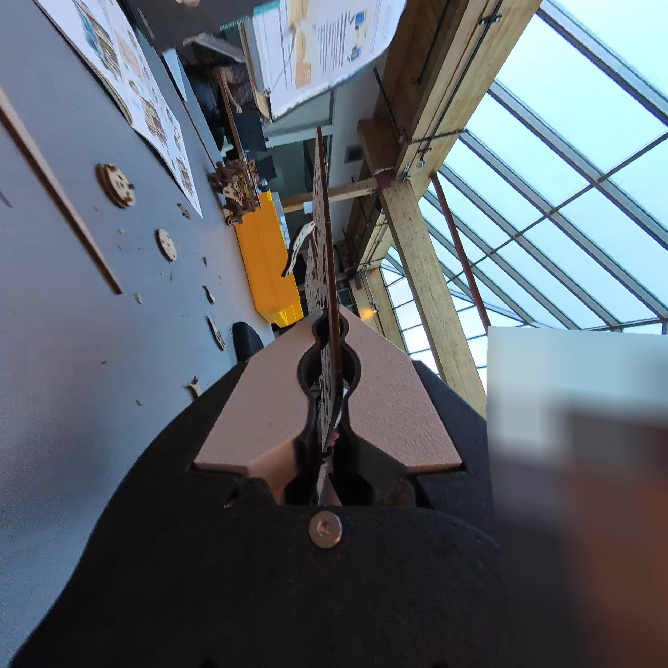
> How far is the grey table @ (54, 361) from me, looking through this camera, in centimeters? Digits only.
10.4
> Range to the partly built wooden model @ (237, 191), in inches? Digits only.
20.7
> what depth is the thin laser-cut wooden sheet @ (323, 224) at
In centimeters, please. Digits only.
13.5
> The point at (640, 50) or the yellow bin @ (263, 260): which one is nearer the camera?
yellow bin @ (263, 260)
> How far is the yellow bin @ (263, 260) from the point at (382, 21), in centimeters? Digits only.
49.3
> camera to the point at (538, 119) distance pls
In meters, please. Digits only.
3.788
